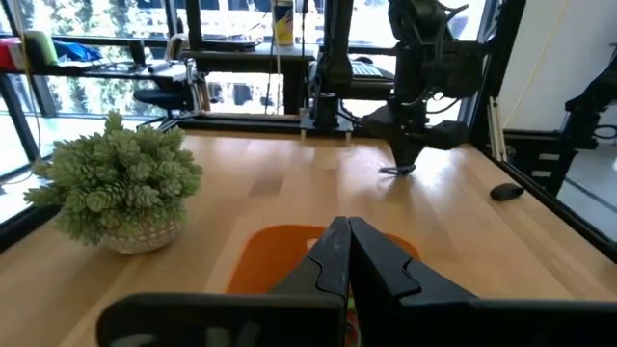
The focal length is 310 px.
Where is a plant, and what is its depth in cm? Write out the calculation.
Position in the image: (122, 174)
Edge pixels: (89, 136), (136, 231)
Size in pixels = √((136 - 89)² + (231 - 136)²) = 106 px
True size ≈ 10.5 cm
Distance = focal length × true size / size in pixels = 310 × 10.5 / 106 = 30.7 cm
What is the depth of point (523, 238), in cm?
40.6
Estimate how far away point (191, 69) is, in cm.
110.1
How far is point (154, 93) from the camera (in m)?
2.964
